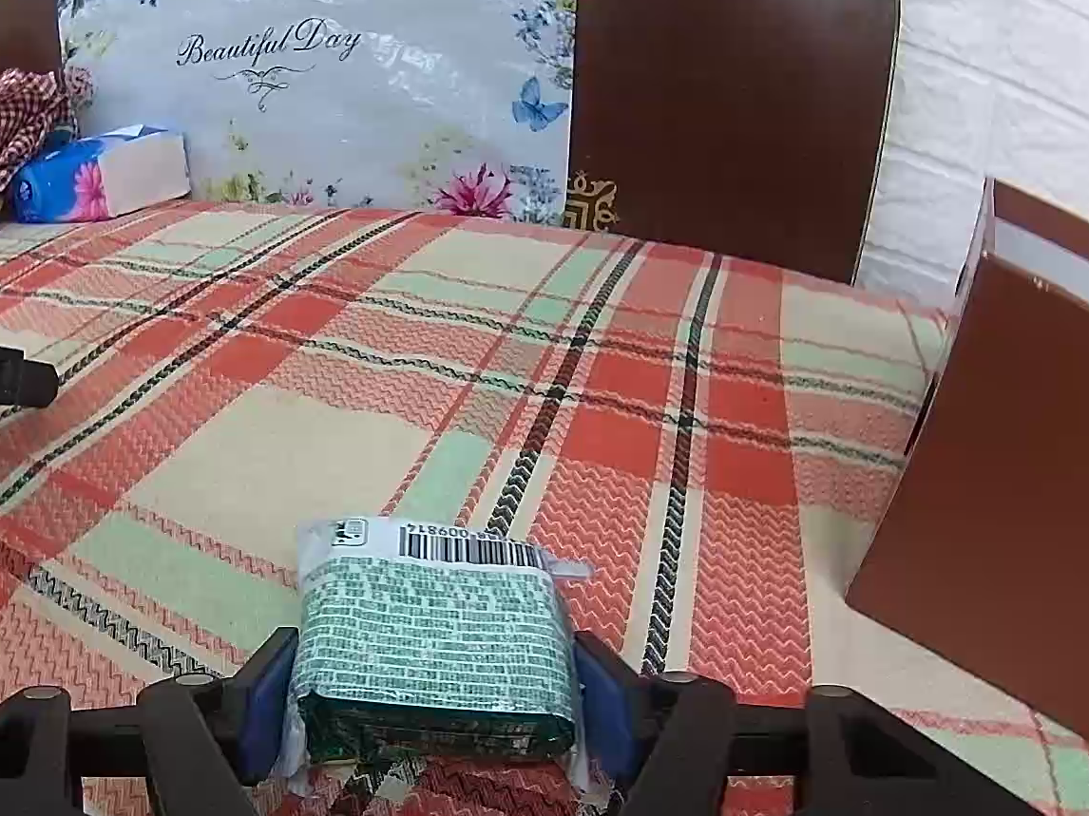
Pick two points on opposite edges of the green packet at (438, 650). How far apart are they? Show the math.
Physical size ≈ 4.8 cm
Edge pixels: (297, 650), (572, 651)
Size in the image = √((572 − 297)² + (651 − 650)²) = 275 px
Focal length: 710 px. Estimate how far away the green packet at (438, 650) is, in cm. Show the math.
Distance from the camera = focal length × physical size / size in the image = 710 × 4.8 / 275 = 12.4 cm
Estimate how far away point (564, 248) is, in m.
0.40
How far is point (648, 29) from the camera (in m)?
0.37
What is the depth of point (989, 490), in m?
0.13
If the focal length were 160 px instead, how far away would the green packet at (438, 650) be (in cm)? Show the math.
Distance from the camera = focal length × physical size / size in the image = 160 × 4.8 / 275 = 2.8 cm
